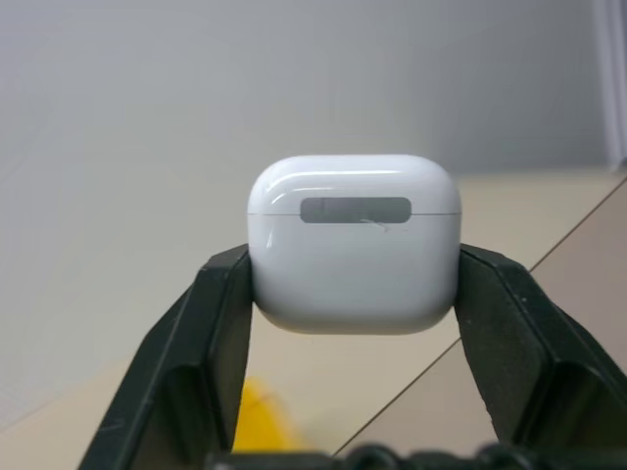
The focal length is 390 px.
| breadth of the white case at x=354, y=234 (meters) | 0.047 |
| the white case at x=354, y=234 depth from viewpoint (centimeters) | 8.4 |
